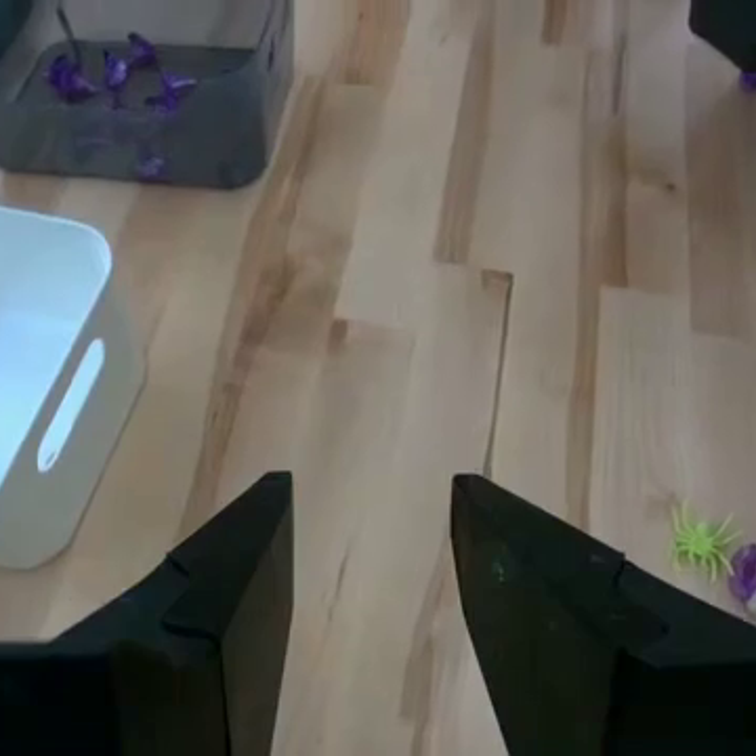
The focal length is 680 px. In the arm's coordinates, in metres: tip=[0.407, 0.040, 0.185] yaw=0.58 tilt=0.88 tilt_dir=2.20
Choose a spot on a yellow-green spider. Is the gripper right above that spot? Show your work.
Yellow-green spider: at (700, 544)
Spot straight below the gripper: (369, 670)
Error right in the image ~ 0.140 m
Error up in the image ~ 0.046 m
Image right, in the arm's axes = (cos(yaw), sin(yaw)) = (cos(0.58), sin(0.58)) = (0.836, 0.548)
Image up, in the arm's axes = (-sin(yaw), cos(yaw)) = (-0.548, 0.836)
Move = error right * image right + error up * image up = 0.140 * (0.836, 0.548) + 0.046 * (-0.548, 0.836) = (0.092, 0.115) m
Target = tip + move = (0.407, 0.040) + (0.092, 0.115) = (0.499, 0.155) m
Distance to move = sqrt(0.092**2 + 0.115**2) = 0.147 m
Lined up (within 0.02 m)? 0.147 >= 0.02, so no
